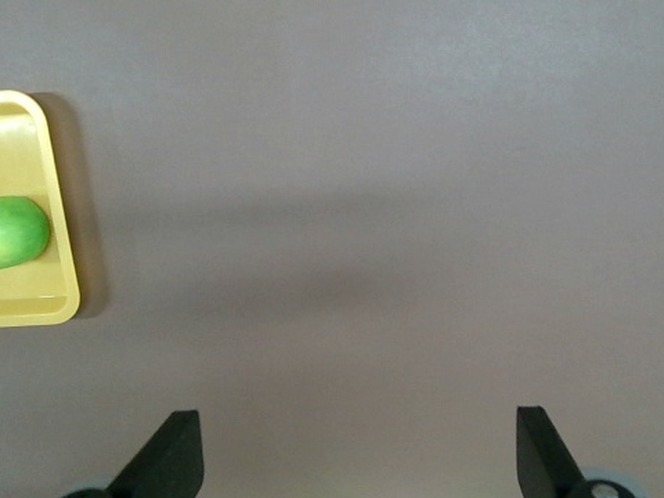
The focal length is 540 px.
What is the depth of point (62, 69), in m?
0.584
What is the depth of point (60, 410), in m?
0.673
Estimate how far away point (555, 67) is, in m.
0.559
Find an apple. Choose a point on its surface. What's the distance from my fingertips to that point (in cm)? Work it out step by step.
Where the fingertips would meet: pixel (359, 418), depth ≈ 16.4 cm
Apple: pixel (2, 231), depth ≈ 55.4 cm
Forward = object depth - fingertip depth = 55.4 - 16.4 = 39.0 cm
Right of the fingertips ≈ -40.0 cm
Down from the fingertips ≈ -5.1 cm
Distance = sqrt(forward^2 + right^2 + down^2) = sqrt(39.0^2 + (-40.0)^2 + (-5.1)^2) = 56.1 cm
